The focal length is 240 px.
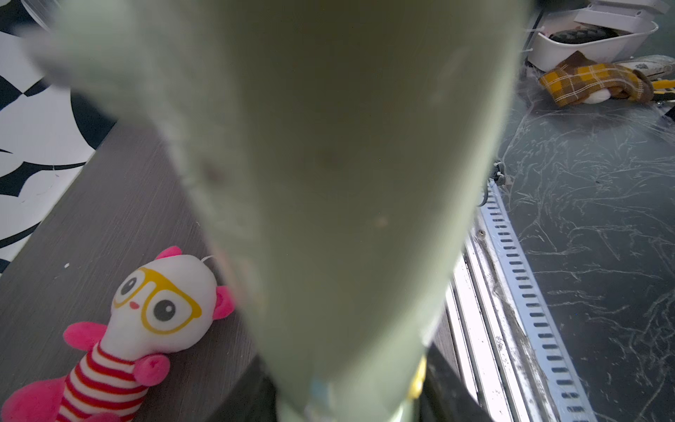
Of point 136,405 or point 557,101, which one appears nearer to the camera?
point 136,405

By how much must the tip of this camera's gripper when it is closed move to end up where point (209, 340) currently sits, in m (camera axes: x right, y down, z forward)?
(-0.180, 0.122, 0.220)

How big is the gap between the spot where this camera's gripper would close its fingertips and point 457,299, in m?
0.286

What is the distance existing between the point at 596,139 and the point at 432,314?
0.617m

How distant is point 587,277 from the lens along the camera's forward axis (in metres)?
0.325

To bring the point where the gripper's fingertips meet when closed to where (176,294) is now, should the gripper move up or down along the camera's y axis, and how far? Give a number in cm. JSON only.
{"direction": "down", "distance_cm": 5.0}

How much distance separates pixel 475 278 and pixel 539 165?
0.838 ft

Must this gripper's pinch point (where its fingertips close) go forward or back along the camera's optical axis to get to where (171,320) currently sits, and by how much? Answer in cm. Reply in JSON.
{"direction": "forward", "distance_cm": 17.0}

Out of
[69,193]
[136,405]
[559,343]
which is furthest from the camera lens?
[69,193]

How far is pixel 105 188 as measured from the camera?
48.0 cm

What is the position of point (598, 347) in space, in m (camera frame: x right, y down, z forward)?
(0.305, 0.164, 0.282)

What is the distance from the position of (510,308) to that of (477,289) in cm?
4.2

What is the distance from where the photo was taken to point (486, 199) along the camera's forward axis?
1.322 feet

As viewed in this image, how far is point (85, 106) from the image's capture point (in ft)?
1.831

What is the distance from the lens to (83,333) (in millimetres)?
267

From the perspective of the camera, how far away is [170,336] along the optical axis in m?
0.263

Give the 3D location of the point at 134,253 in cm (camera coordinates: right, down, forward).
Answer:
(-35.1, 7.9, 39.4)

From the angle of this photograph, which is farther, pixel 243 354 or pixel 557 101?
pixel 557 101

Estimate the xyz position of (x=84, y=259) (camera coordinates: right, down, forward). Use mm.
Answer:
(-434, 89, 393)

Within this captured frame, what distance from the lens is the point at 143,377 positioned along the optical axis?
0.822 ft

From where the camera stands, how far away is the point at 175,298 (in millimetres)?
274

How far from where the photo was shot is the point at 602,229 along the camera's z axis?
1.180 ft

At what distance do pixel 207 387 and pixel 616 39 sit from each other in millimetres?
887

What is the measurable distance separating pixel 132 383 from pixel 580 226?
623 millimetres

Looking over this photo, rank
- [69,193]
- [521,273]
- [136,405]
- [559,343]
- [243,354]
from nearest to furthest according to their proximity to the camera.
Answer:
[243,354] → [136,405] → [559,343] → [521,273] → [69,193]

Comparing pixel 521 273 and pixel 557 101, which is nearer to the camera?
pixel 521 273

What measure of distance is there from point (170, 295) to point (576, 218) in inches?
22.94
